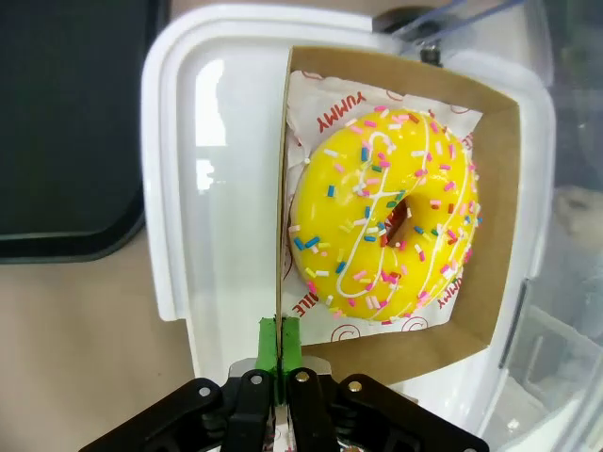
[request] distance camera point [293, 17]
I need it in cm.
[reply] Approximately 16.2 cm.
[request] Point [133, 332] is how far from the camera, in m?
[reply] Approximately 0.212 m.
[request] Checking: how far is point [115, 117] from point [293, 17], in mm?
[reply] Approximately 120 mm.
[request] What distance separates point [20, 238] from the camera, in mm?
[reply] Approximately 177 mm.
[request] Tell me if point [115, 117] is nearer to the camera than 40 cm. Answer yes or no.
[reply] Yes.
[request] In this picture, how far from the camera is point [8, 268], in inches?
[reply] Approximately 7.0 in.
